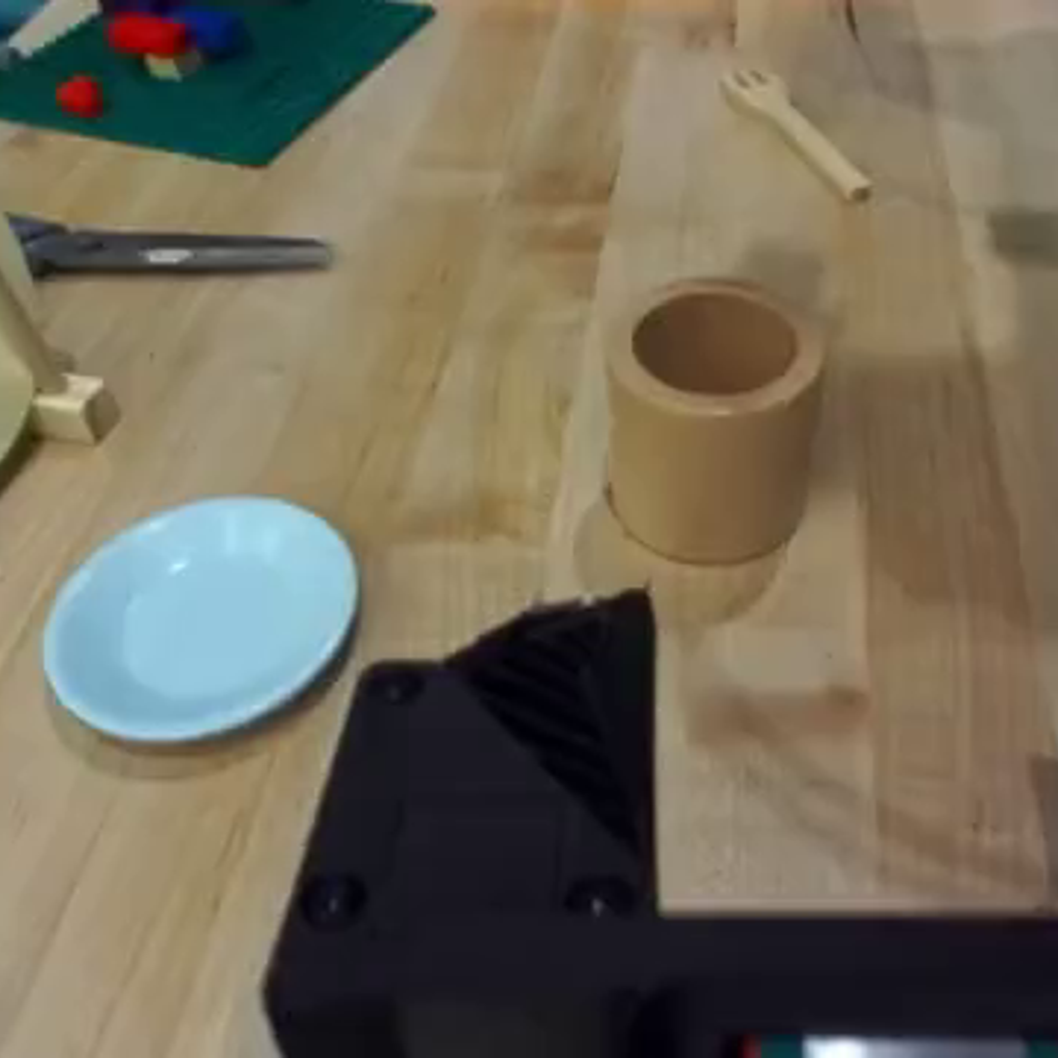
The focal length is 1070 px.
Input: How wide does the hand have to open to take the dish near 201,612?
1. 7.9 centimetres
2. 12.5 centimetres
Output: 1.
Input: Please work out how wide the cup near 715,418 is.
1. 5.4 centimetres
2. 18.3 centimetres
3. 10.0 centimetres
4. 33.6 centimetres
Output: 1.
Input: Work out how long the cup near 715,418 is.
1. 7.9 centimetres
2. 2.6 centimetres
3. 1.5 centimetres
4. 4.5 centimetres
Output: 1.
